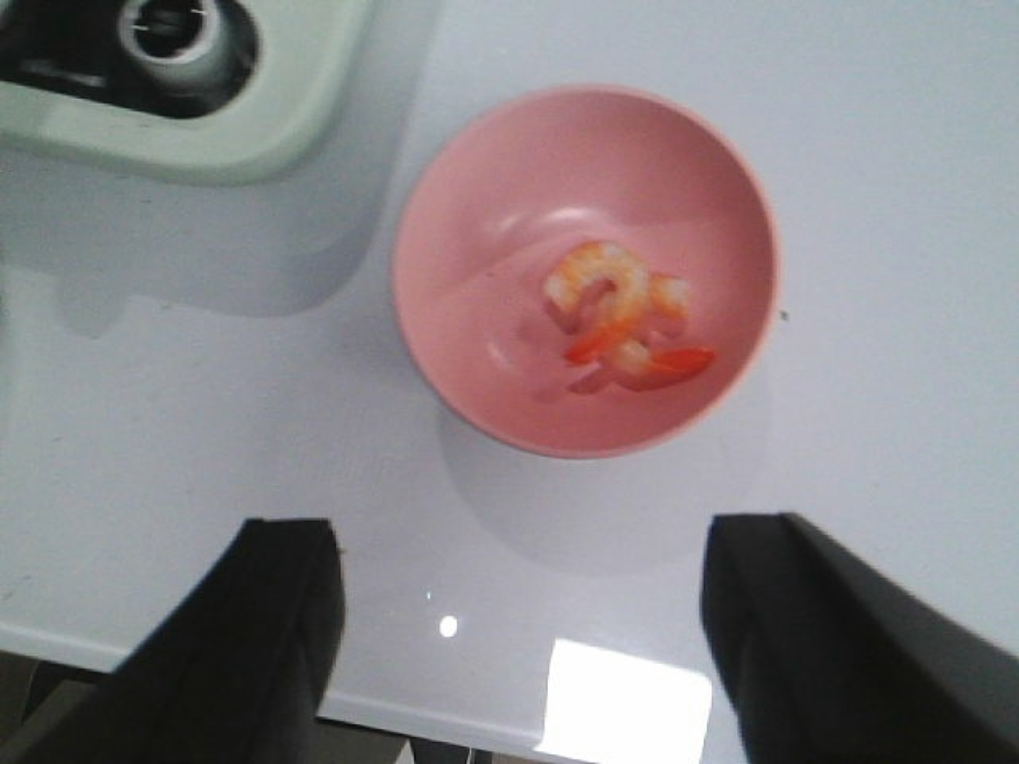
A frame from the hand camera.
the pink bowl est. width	136 mm.
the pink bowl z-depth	311 mm.
